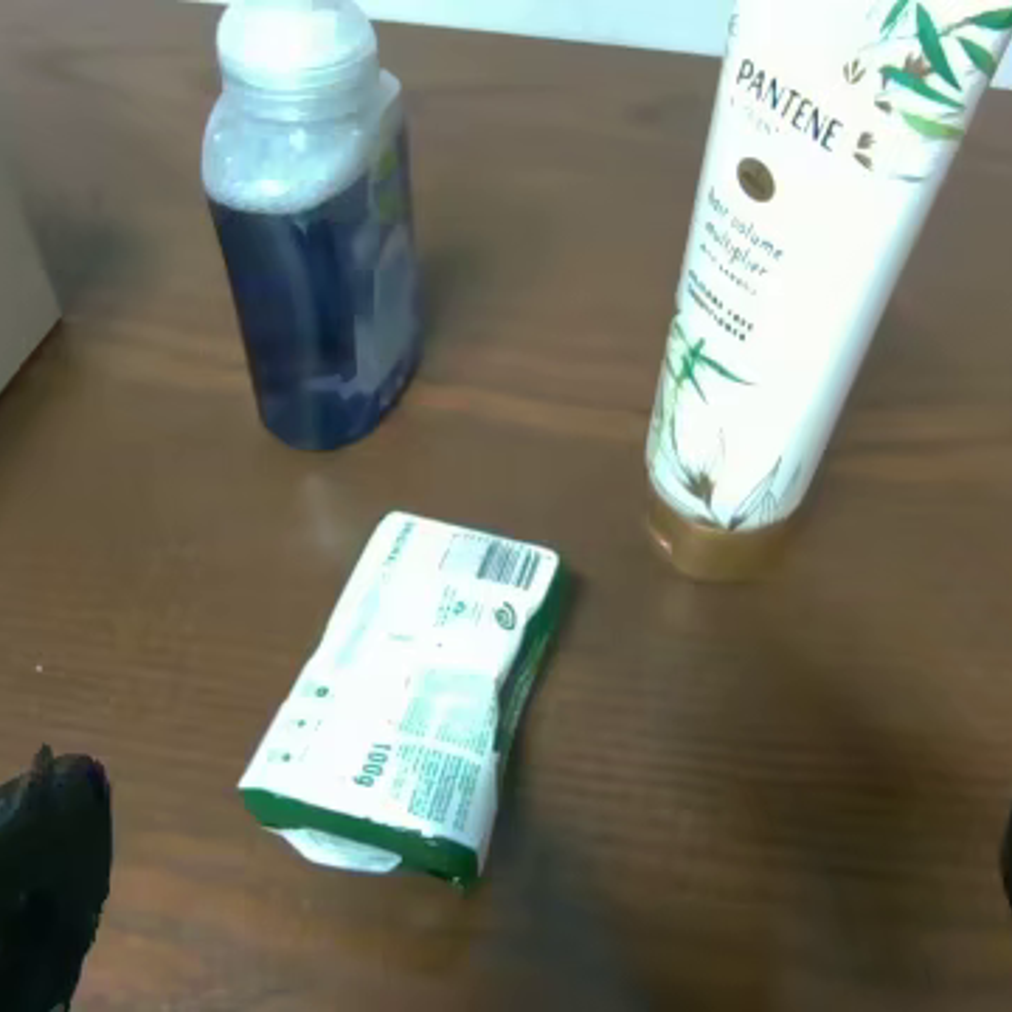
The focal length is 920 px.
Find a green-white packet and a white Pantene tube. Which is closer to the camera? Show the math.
Green-white packet: at (375, 771), depth: about 19.7 cm
White Pantene tube: at (855, 74), depth: about 16.5 cm
Comparison: 16.5 < 19.7
Answer: white Pantene tube
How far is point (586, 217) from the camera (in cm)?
41.2
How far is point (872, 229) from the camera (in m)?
0.18
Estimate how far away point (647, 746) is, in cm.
23.9
